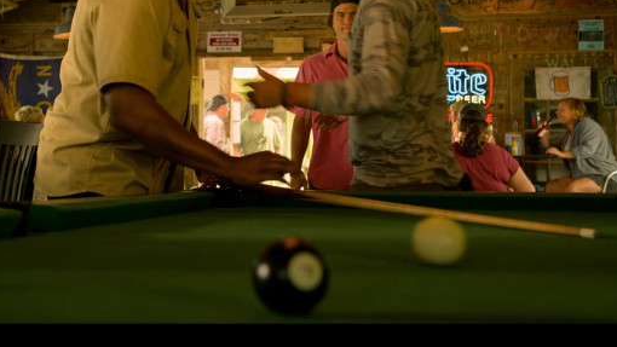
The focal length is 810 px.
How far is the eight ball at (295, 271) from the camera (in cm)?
93.2
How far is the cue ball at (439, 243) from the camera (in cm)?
135.1
